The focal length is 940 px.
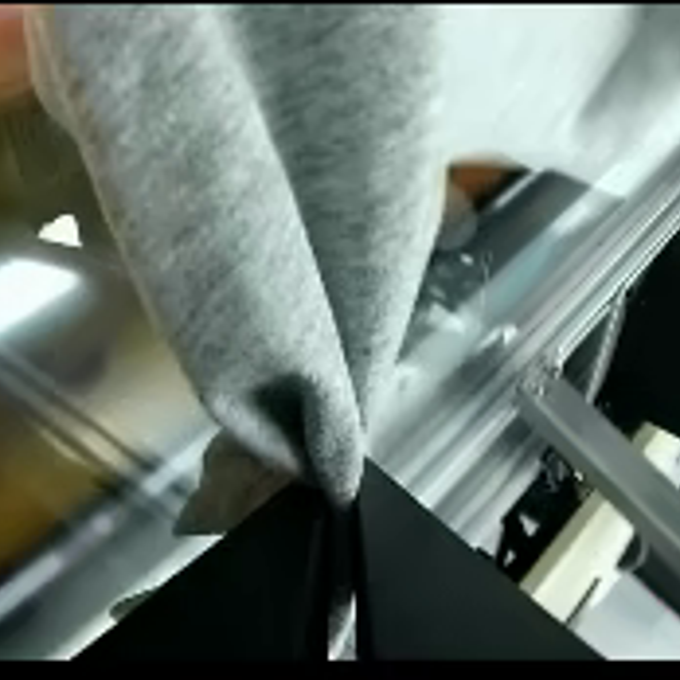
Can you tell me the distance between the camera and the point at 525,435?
0.62 meters

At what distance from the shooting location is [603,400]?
686 millimetres

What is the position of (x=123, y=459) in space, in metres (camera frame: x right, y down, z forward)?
(-0.066, 0.036, 0.285)

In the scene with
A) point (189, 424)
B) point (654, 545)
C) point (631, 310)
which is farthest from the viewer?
point (631, 310)

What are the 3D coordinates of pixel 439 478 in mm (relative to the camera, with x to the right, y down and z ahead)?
(50, 70, 473)

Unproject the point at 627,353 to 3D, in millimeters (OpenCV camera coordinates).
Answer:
(199, 10, 652)

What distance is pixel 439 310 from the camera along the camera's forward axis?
42.4 centimetres

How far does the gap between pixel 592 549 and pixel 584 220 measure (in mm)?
547

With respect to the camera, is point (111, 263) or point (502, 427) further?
point (502, 427)

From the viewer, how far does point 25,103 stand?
0.19m

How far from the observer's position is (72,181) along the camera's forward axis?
8.43 inches

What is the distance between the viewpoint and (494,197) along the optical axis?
454mm

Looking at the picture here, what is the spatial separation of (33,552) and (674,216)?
0.50m

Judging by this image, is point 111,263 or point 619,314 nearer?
point 111,263

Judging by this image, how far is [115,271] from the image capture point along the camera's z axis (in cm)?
24.0

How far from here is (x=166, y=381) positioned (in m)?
0.28

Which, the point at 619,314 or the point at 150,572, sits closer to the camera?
the point at 150,572

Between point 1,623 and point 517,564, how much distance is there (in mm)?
589

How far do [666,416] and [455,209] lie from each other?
30.0cm

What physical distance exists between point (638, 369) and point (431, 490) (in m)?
0.25

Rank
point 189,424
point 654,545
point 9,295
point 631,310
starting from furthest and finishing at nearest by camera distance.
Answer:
point 631,310 → point 654,545 → point 189,424 → point 9,295

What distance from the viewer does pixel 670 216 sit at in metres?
0.63

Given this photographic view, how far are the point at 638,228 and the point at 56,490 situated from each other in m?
0.46
